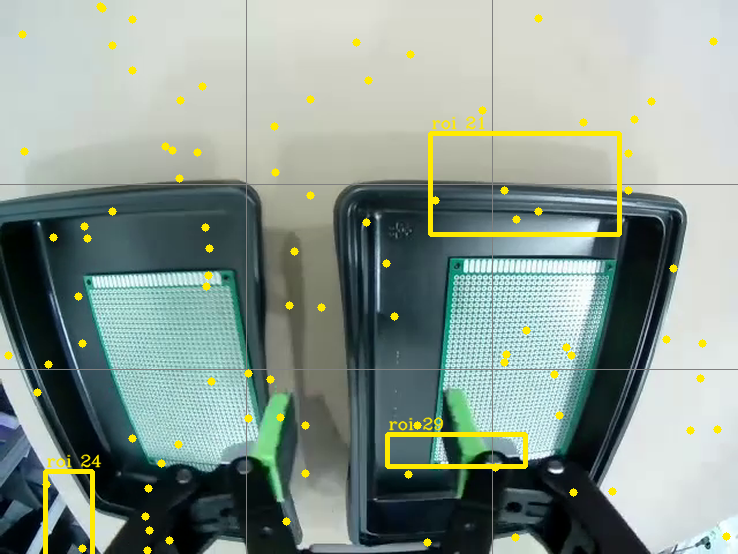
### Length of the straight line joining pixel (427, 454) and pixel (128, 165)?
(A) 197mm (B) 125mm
A

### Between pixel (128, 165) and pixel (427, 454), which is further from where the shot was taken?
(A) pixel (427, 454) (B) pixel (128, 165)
A

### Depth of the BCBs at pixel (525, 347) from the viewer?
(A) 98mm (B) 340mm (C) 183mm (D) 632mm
C

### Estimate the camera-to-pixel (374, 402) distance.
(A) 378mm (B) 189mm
B

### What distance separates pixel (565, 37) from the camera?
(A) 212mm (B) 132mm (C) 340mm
B

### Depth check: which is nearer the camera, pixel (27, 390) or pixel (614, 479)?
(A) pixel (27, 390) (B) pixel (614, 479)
A

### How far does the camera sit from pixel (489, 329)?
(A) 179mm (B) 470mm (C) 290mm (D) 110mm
A

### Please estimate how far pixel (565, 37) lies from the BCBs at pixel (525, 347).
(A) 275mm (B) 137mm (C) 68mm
B

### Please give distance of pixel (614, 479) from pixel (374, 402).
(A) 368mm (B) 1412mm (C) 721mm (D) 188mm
D

